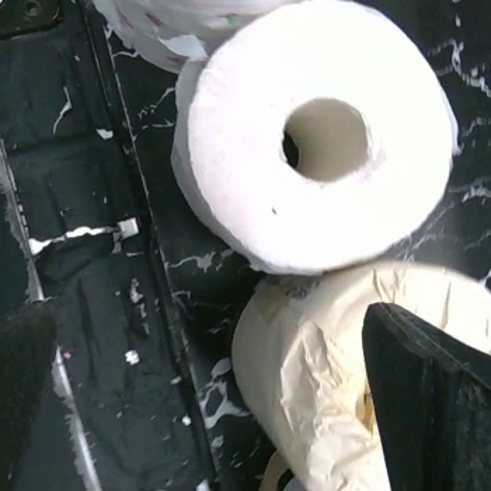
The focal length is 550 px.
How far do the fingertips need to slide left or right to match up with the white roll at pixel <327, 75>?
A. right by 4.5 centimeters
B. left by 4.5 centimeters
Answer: A
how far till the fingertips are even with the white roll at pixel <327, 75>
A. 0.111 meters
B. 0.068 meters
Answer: A
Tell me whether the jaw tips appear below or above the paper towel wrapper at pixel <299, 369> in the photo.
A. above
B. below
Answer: A
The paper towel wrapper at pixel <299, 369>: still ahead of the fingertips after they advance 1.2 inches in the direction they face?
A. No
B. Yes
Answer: A
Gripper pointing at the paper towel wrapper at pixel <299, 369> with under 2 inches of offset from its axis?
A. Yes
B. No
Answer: B
